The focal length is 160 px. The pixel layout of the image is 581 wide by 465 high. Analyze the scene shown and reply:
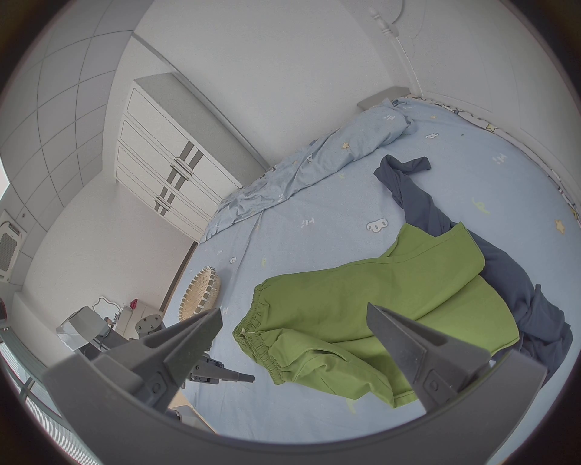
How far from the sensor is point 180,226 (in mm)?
2076

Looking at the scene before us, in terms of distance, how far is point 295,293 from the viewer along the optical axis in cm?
34.0

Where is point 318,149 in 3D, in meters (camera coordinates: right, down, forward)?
(0.136, -0.402, 0.694)

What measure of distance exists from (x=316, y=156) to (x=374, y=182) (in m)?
0.340

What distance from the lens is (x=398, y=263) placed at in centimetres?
24.9

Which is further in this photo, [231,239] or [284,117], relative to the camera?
[284,117]

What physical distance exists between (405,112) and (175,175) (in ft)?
6.410

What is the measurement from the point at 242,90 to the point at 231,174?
0.839 meters

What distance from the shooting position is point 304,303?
30.5 centimetres

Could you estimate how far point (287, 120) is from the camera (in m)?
1.323

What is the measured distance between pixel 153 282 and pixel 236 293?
3.111m

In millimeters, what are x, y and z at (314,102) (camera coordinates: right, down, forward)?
(220, -1180, 1158)

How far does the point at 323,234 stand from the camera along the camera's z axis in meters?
0.440

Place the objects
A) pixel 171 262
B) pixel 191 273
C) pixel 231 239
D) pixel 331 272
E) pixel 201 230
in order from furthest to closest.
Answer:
pixel 171 262 > pixel 201 230 > pixel 191 273 > pixel 231 239 > pixel 331 272

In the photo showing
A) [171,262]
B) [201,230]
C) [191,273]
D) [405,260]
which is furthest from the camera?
[171,262]

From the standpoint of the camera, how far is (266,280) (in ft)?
1.458

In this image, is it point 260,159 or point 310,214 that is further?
point 260,159

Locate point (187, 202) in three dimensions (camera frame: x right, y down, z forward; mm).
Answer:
(-1224, -365, 1661)

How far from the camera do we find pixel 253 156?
165.5 centimetres

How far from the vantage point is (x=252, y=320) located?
1.233 ft

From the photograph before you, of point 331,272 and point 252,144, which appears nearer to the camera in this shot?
point 331,272

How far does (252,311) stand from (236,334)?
0.077 m

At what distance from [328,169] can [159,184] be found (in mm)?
1955
